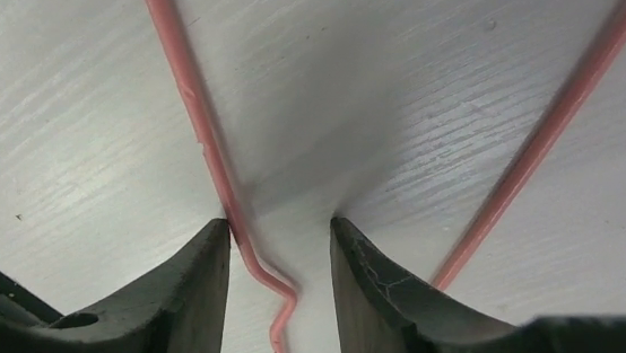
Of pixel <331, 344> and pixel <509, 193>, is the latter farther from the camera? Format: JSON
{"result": false}
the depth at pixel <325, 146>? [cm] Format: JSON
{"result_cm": 13}
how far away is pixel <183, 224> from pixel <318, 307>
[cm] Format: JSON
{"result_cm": 6}
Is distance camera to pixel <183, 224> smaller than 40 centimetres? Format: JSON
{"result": true}
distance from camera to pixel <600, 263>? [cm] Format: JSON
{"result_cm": 15}
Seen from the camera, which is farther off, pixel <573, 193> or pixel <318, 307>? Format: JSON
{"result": "pixel <318, 307>"}
